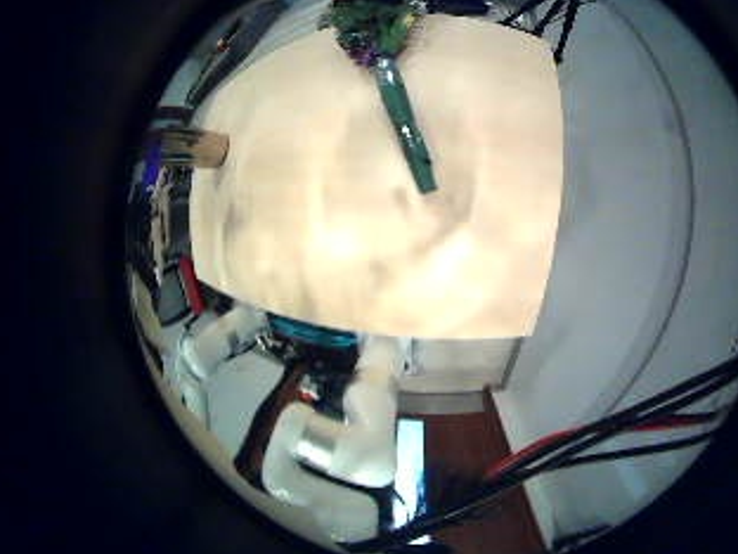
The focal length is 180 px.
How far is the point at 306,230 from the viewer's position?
1.200ft

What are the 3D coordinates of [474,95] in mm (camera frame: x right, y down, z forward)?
(150, -321, 172)

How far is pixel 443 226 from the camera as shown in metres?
0.276

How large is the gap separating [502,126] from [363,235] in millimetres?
328

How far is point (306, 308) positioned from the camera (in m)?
0.435

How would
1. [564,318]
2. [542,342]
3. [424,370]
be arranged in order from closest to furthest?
[564,318], [542,342], [424,370]

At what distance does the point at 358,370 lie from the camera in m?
0.334

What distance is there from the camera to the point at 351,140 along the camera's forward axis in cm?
27.9

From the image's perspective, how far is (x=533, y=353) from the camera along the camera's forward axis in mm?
766

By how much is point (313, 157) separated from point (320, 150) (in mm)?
20

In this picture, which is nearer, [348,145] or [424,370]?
[348,145]

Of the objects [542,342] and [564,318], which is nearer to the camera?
[564,318]

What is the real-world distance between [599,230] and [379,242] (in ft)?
2.752

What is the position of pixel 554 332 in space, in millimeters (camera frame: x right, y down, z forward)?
(915, 362, 580)

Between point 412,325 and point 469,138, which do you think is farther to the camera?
point 412,325

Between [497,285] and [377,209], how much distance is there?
0.887ft

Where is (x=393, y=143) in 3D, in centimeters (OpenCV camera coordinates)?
(2.5, -22.6, 25.5)

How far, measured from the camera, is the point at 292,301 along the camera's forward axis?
1.456ft

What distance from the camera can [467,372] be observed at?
1.241 meters

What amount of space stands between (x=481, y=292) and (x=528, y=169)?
0.844ft

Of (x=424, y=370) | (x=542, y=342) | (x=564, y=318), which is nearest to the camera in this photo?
(x=564, y=318)

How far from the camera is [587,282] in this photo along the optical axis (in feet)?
1.171

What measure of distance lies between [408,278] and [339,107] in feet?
1.178
